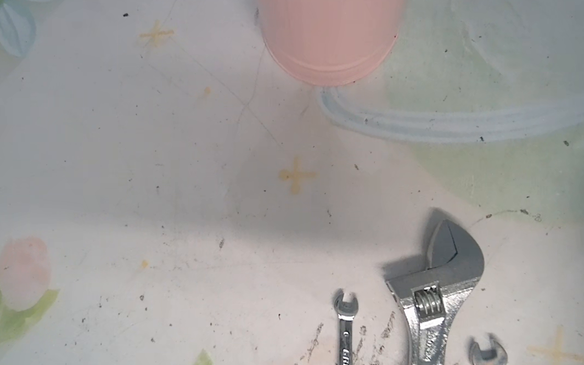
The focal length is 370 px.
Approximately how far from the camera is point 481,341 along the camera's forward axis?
0.692 feet

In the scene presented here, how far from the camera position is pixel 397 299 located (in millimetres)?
212

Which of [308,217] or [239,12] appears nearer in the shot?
[308,217]

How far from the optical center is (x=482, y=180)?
9.15 inches

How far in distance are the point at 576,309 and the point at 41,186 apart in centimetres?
35.3

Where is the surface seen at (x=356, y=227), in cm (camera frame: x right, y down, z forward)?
(4.1, 2.8, 23.3)

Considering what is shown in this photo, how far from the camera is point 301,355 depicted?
0.719 ft

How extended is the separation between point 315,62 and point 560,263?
0.188 m

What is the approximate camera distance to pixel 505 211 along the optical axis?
227mm

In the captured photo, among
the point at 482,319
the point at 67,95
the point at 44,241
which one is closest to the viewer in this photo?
the point at 482,319

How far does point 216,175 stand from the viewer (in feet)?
0.820

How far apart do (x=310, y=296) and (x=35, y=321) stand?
0.183 metres

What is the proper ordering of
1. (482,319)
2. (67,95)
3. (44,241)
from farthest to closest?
(67,95)
(44,241)
(482,319)

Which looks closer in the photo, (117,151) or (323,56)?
(323,56)

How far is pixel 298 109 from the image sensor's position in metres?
0.254

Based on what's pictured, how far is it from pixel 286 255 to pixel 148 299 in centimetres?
9.4

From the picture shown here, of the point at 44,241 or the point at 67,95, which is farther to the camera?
the point at 67,95

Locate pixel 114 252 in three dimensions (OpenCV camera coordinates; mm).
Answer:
(-118, 45, 245)

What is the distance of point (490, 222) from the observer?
0.226m

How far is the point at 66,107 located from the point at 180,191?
103 mm

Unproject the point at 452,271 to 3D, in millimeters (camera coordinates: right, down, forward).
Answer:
(94, 50, 210)

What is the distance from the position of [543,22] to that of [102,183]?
1.015 ft

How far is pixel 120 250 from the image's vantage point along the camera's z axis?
245mm
